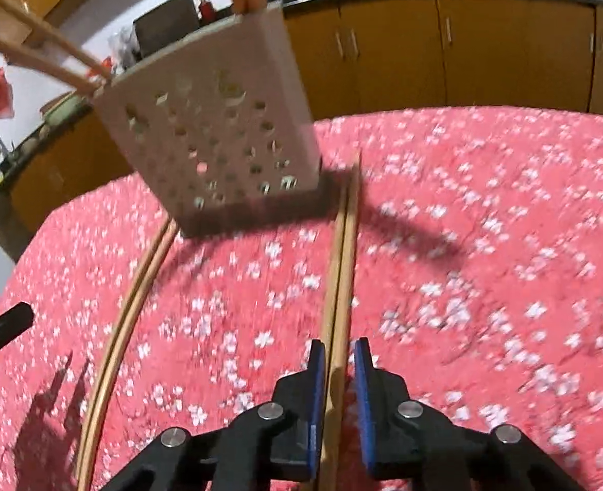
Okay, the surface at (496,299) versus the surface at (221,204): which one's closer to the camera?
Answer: the surface at (496,299)
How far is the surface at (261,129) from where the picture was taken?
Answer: roughly 180 mm
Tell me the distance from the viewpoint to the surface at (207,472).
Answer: roughly 63 mm
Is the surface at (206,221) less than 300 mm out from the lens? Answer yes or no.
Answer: yes
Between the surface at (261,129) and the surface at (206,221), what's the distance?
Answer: roughly 93 mm
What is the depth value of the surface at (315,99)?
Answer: roughly 1260 mm
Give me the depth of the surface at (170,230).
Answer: roughly 268 mm
